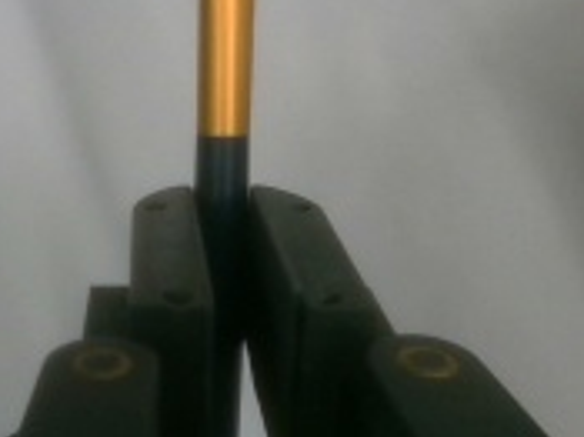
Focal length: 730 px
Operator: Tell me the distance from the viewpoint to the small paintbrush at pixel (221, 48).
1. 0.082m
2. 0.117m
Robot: 1. 0.082m
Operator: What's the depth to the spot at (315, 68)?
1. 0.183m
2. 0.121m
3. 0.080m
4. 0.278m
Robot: 1. 0.183m
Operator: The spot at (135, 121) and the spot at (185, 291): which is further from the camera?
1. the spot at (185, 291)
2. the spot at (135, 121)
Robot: 2. the spot at (135, 121)
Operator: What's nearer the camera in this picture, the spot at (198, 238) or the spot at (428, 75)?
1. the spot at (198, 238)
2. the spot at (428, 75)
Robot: 1. the spot at (198, 238)
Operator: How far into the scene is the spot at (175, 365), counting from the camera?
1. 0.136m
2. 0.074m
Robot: 2. 0.074m
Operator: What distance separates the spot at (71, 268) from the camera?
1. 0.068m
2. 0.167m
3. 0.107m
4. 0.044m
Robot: 2. 0.167m
